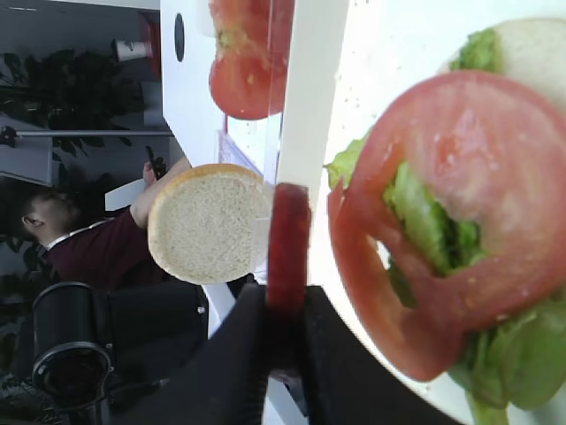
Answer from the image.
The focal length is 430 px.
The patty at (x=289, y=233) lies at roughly 9.8cm from the camera.
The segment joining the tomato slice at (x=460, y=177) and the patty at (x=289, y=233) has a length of 4.7cm.
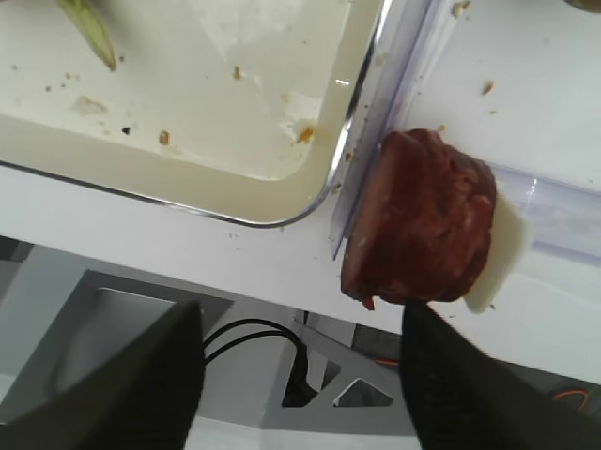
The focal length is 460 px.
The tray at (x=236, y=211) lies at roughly 19.3cm from the camera.
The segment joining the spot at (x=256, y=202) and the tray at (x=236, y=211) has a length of 1.0cm.
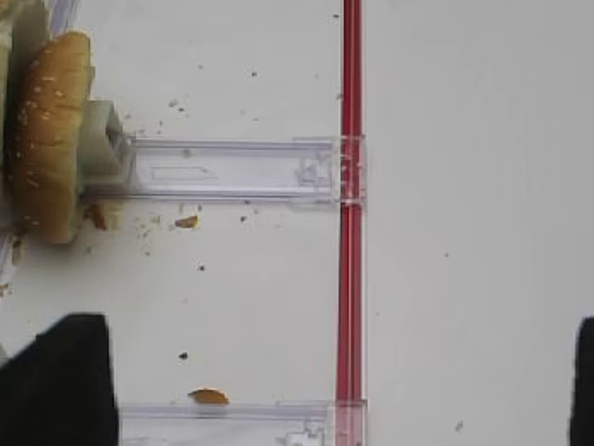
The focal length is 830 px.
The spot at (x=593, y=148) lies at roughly 41.3cm from the camera.
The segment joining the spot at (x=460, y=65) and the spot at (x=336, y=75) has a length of 6.9cm.
